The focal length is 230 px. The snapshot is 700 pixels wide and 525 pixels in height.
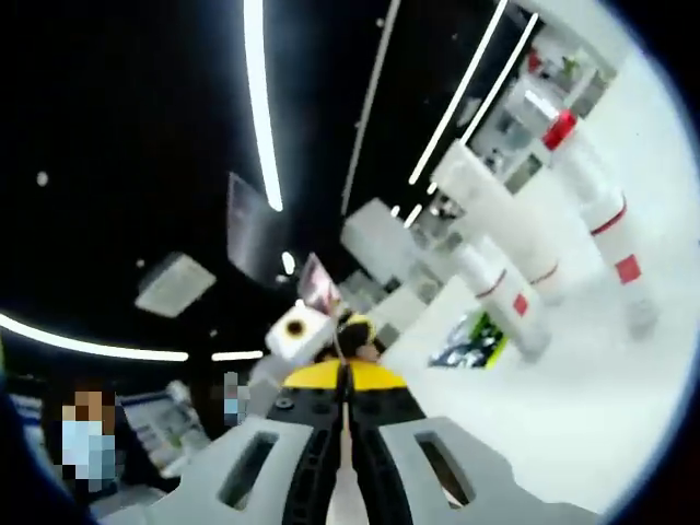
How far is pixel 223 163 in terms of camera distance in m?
2.140

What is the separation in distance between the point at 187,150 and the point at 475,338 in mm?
2566

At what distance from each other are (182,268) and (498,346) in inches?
121.22

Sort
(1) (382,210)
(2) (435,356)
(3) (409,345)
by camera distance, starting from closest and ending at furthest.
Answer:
(2) (435,356)
(3) (409,345)
(1) (382,210)

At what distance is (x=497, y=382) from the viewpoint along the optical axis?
17.7 centimetres

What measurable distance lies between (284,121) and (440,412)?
9.413ft

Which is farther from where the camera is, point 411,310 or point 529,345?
point 411,310

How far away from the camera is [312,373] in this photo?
100 mm

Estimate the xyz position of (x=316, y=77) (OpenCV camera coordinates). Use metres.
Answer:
(-0.335, -2.056, 1.974)

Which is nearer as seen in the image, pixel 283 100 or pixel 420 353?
pixel 420 353

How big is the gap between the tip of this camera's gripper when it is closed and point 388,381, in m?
0.039

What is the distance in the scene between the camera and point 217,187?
2.313m

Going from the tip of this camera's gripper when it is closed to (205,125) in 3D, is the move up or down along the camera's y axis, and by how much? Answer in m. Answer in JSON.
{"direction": "up", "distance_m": 1.368}

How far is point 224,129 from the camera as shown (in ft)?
6.013

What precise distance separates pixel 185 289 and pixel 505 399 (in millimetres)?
3414

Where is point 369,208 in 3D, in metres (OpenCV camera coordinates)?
(0.500, -1.199, 5.115)

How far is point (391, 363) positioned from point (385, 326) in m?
1.699

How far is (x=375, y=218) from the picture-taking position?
501.3 centimetres

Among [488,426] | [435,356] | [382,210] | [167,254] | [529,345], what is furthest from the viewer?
[382,210]

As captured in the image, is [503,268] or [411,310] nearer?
[503,268]

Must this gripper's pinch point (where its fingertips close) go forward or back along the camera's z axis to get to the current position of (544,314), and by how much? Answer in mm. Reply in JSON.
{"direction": "forward", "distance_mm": 36}

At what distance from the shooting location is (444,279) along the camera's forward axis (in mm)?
3410

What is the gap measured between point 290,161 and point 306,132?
1.506 ft

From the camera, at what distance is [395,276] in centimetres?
455.7

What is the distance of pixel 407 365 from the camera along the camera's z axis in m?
0.430

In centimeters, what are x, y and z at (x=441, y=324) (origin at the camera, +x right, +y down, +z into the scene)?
(21.4, 14.1, 48.3)

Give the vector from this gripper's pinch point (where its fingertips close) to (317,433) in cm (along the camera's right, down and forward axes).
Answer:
(-2.0, -0.1, -6.9)
